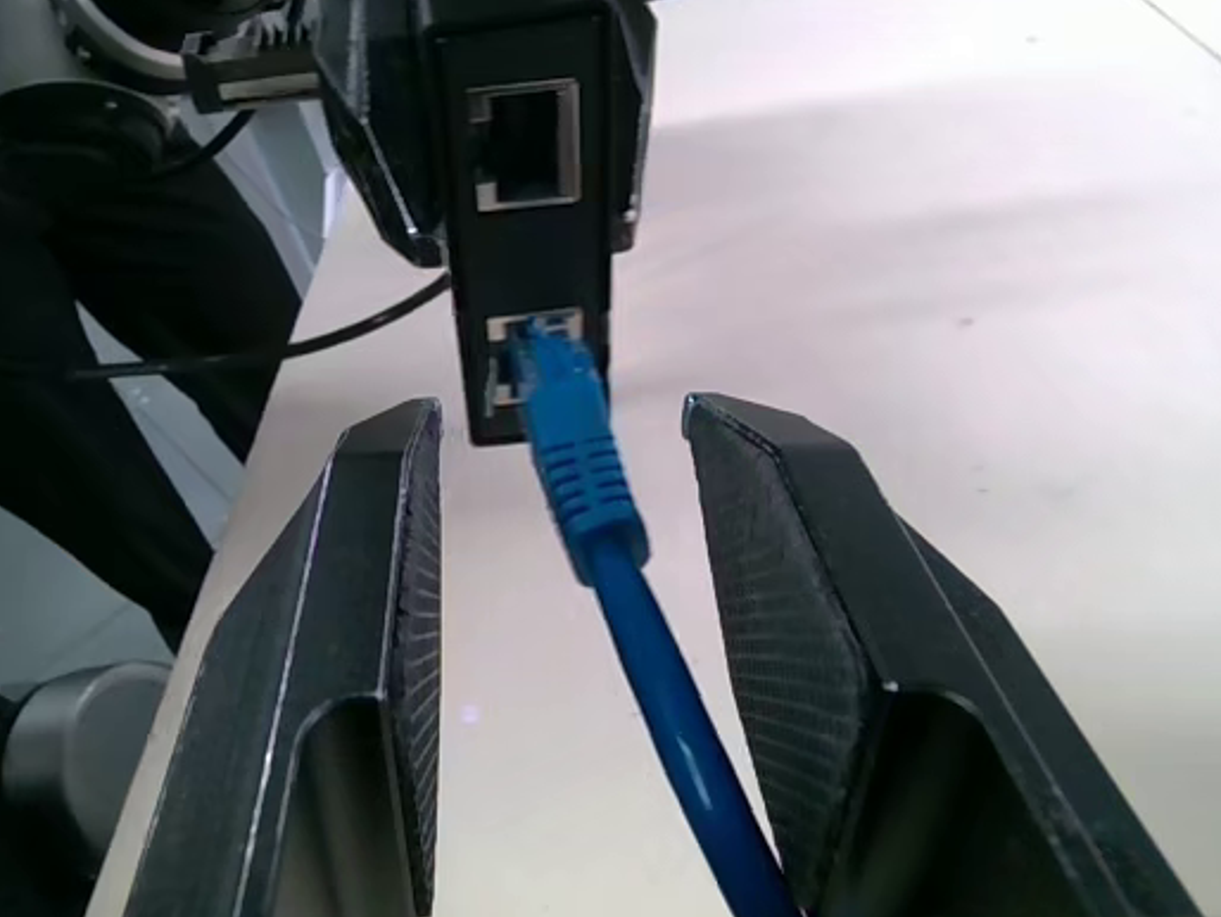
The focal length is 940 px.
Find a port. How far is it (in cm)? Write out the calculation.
Pixel: (523, 124)
Edges: (522, 83), (532, 206)
Apparent size = √((532 - 522)² + (206 - 83)²) = 123 px
Real size ≈ 1.5 cm
Distance from the camera = focal length × real size / apparent size = 940 × 1.5 / 123 = 11.5 cm
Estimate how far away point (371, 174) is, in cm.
12.2
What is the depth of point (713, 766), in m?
0.069
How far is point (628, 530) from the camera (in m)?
0.085
